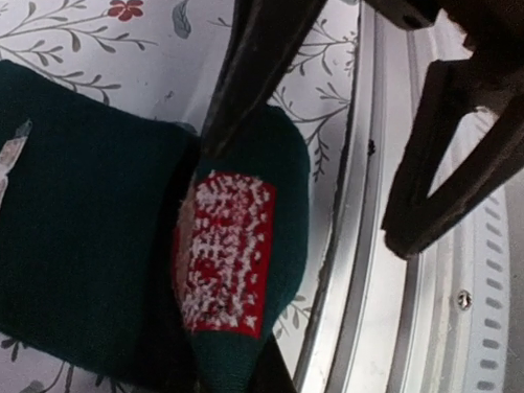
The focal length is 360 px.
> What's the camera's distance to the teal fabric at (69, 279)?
95 mm.
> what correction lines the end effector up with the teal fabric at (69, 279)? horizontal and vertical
Left: 48 mm; up: 12 mm.
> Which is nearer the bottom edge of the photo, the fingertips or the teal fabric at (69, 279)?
The fingertips.
